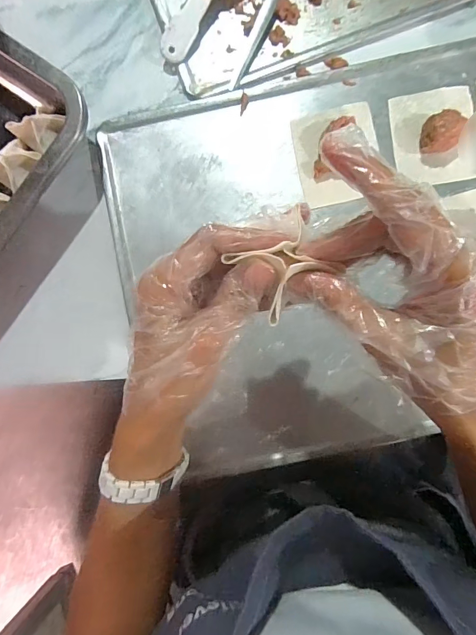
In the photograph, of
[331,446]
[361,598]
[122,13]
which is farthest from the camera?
[122,13]

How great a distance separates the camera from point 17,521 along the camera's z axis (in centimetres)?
104.2

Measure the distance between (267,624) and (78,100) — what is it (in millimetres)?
391

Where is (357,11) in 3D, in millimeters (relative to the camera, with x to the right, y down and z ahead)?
(110, -281, 353)

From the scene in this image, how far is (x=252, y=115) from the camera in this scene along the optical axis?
35.7 centimetres

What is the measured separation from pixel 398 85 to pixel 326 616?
414 mm

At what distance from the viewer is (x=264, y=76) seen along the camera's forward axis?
1.174 ft

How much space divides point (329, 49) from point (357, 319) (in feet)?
0.975

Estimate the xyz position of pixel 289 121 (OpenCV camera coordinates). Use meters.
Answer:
(0.048, -0.180, 0.356)

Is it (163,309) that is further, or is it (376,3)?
(376,3)

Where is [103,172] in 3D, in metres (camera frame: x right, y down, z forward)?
(-0.123, -0.132, 0.362)

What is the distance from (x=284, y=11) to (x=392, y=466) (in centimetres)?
44.8

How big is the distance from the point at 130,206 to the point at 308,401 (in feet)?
0.777

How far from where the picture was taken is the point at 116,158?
1.183 ft

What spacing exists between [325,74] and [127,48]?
188 millimetres

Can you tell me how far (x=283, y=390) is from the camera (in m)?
0.344

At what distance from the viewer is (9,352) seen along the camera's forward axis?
0.366 metres

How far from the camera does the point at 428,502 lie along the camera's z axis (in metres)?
0.374

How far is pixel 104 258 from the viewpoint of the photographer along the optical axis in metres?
0.358

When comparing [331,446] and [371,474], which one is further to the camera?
[371,474]

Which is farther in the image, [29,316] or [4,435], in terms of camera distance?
[4,435]

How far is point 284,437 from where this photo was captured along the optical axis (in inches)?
13.36

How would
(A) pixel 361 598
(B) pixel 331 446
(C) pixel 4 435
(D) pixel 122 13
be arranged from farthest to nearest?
(C) pixel 4 435
(D) pixel 122 13
(B) pixel 331 446
(A) pixel 361 598
